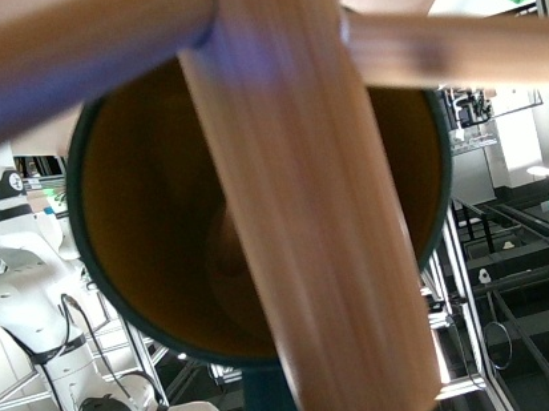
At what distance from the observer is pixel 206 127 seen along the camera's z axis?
0.07m

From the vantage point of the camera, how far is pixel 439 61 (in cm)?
6.8

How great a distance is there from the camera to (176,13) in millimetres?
62

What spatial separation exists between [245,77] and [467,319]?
1.80m

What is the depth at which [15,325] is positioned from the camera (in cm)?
108.4

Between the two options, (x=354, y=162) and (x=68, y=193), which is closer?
(x=354, y=162)

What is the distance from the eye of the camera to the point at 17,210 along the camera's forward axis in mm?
1131

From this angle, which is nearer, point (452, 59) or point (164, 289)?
point (452, 59)

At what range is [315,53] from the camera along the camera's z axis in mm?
66

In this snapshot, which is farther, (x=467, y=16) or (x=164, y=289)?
(x=164, y=289)

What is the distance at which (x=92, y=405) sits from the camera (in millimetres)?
1103

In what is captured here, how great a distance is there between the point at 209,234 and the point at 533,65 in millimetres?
102

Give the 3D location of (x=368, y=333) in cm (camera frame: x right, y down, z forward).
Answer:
(1.3, 1.7, 6.8)

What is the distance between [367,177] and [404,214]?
0.202 ft

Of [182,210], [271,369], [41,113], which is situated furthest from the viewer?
[182,210]

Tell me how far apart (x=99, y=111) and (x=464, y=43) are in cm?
7.3

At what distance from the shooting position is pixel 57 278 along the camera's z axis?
115.6 centimetres

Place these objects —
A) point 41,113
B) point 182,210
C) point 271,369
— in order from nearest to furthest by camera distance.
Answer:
point 41,113 → point 271,369 → point 182,210

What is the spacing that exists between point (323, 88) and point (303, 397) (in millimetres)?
43

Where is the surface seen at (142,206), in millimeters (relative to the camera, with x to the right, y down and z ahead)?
(-31, 1, 129)

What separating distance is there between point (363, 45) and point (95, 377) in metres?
1.22

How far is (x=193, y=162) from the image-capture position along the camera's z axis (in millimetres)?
142

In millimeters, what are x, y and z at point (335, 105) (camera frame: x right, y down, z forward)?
(8, -13, 67)
